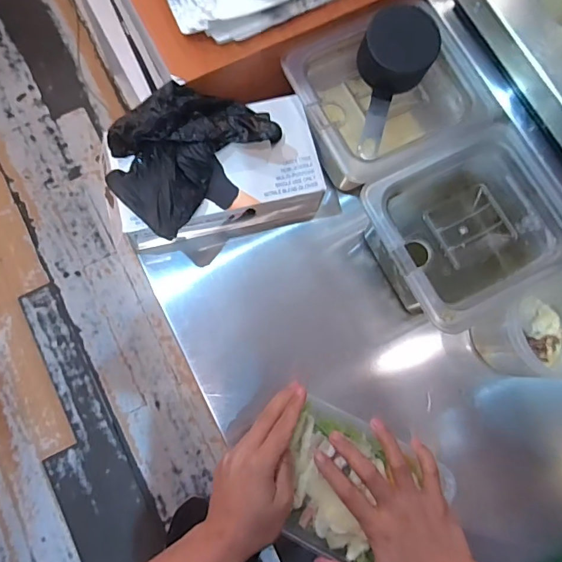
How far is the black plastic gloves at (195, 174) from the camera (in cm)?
42.2
